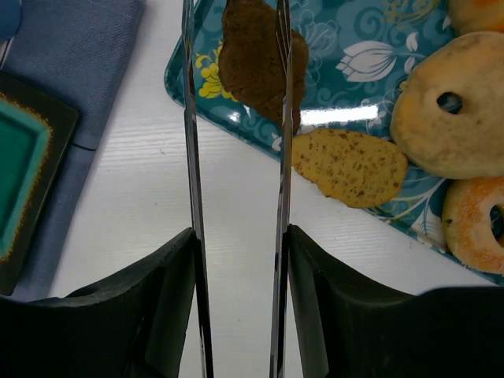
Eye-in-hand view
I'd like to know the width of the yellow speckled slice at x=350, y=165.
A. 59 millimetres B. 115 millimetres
A. 59 millimetres
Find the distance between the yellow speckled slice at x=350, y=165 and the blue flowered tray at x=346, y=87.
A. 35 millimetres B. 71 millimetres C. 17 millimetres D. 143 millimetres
B. 71 millimetres
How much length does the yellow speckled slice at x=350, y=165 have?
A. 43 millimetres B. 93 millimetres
B. 93 millimetres
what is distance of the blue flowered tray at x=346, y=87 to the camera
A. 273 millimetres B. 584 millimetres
A. 273 millimetres
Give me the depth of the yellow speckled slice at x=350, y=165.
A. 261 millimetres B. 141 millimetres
A. 261 millimetres
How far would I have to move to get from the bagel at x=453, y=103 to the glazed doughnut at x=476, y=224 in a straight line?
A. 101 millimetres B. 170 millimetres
A. 101 millimetres
